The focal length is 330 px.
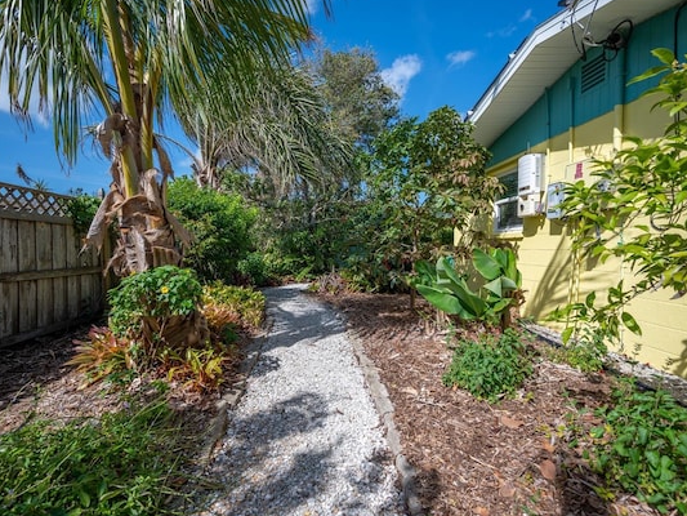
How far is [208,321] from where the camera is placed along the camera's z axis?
3.78 m

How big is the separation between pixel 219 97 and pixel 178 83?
0.50 meters

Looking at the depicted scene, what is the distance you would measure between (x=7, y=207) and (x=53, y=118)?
1940mm

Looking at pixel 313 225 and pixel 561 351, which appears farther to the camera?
pixel 313 225

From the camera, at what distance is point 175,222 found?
317 cm

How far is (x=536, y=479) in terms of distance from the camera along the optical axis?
1918 mm

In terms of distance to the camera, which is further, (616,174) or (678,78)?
(616,174)

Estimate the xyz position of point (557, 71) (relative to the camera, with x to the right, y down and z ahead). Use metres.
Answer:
(2.69, -2.35, 4.24)

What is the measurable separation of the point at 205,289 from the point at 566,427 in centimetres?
462

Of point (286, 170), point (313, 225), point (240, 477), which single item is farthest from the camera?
point (313, 225)

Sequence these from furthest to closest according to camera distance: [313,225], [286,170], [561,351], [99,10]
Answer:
[313,225]
[286,170]
[561,351]
[99,10]

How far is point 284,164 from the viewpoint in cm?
760

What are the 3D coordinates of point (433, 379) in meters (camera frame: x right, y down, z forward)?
(0.84, 1.14, 3.12)

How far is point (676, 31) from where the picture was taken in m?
2.87

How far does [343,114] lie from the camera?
1116cm

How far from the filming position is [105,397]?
2.62 meters

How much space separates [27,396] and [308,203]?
23.2ft

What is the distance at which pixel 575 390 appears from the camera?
2.69 m

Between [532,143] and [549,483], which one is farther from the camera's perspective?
[532,143]

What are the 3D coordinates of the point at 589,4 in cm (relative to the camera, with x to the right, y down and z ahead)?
(222, -230, 305)

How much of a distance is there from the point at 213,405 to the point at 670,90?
336 cm

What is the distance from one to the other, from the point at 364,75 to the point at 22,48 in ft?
37.1

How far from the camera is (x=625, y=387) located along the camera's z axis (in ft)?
7.65
